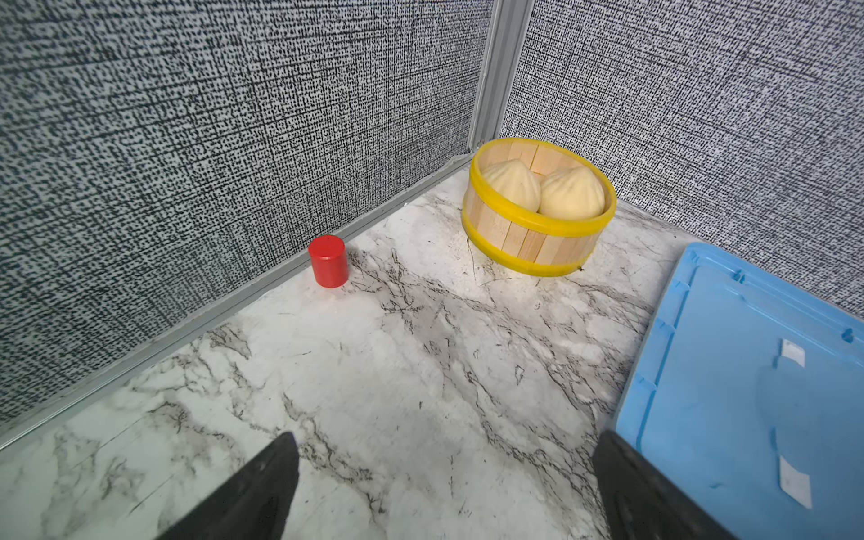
Given the yellow steamer basket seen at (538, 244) and the blue lid, the closer one to the gripper is the yellow steamer basket.
Measured sideways from the fingers, the position of the red cup is 9 cm left.
The along-axis distance from the fingertips to the red cup works out to 17 cm.
